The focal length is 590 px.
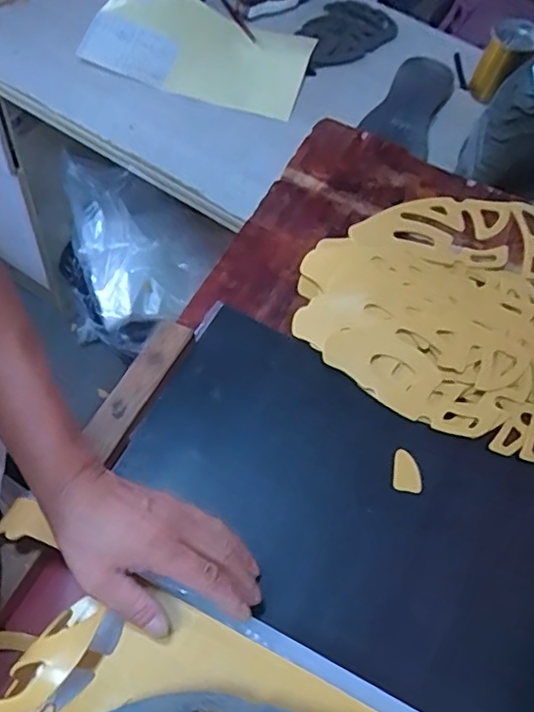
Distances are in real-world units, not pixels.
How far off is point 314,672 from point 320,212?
49.2 cm

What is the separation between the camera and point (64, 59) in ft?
3.396

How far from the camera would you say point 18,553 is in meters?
0.437

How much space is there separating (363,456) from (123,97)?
2.520ft

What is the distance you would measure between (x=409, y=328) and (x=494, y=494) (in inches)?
6.87

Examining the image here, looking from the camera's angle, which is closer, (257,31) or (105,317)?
(257,31)

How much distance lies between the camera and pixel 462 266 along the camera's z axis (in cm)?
66.4

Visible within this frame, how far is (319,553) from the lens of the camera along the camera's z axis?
0.496 metres

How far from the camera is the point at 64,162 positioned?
49.12 inches

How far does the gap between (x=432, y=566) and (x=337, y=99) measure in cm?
81.9

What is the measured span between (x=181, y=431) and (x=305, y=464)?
4.70 inches

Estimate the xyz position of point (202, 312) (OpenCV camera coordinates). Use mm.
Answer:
(-68, -40, 612)

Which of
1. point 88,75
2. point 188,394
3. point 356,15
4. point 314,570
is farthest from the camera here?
point 356,15

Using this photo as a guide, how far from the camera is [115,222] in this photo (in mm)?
1279

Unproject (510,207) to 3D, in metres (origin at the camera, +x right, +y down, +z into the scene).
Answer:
(0.272, -0.159, 0.730)

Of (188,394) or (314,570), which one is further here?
(188,394)

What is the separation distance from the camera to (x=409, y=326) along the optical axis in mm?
595

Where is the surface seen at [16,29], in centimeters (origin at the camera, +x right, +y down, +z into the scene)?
(-43.5, -54.6, 105.8)

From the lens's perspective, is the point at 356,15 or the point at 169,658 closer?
the point at 169,658

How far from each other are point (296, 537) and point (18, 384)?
0.876 feet

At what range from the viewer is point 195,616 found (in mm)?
416

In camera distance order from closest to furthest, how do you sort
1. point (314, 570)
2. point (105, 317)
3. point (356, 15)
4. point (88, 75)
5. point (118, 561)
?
1. point (118, 561)
2. point (314, 570)
3. point (88, 75)
4. point (356, 15)
5. point (105, 317)

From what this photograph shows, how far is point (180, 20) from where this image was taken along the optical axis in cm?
113.6
